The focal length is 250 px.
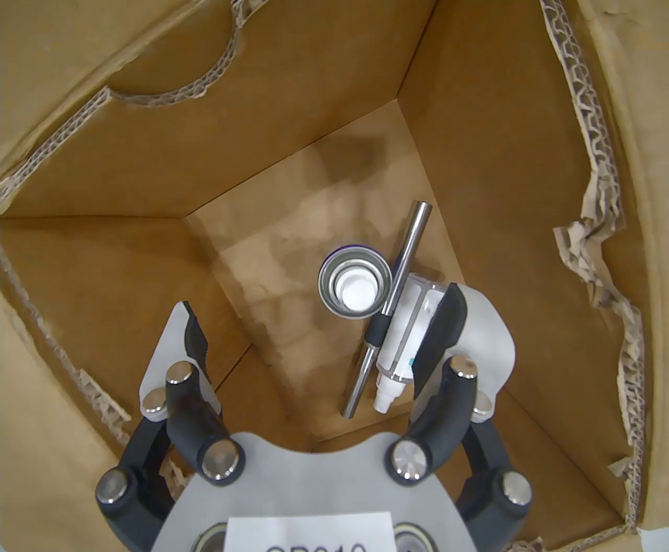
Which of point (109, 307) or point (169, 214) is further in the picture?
point (169, 214)

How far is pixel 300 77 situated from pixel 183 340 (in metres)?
0.133

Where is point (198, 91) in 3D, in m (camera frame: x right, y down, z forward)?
(-0.053, -0.078, 0.100)

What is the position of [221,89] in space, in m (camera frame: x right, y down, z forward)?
(-0.046, -0.083, 0.105)

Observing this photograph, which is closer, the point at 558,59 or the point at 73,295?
the point at 558,59

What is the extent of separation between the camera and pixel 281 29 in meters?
0.088

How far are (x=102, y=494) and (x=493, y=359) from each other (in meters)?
0.114

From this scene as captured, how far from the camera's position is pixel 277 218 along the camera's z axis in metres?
0.237

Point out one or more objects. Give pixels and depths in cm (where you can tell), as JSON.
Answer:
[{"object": "small clear bottle", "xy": [402, 334]}, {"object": "silver spray can", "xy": [356, 288], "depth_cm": 14.2}, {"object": "metal rod", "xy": [392, 308], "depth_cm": 23.2}]

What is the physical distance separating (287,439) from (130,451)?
0.205 m

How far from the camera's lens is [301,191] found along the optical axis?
0.753 ft

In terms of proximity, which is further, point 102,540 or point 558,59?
point 102,540

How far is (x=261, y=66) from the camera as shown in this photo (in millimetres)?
102

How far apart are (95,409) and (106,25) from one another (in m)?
0.156

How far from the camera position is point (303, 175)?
8.89 inches

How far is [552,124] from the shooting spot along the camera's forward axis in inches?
3.23

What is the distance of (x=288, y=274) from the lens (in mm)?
251

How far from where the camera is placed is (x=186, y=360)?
0.294 feet
